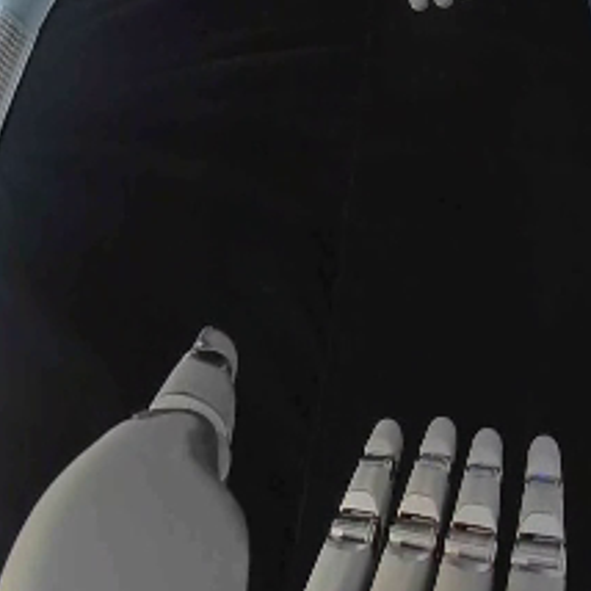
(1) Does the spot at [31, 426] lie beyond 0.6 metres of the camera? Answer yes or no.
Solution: Yes.
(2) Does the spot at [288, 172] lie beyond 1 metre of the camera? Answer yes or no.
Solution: No.
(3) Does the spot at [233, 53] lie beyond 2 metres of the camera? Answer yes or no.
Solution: No.
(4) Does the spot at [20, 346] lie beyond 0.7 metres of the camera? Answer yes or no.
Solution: Yes.
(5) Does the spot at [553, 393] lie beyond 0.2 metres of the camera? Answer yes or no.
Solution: Yes.
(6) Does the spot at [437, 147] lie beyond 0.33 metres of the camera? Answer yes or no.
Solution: Yes.
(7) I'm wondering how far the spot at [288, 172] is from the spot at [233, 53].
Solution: Approx. 0.345 metres.
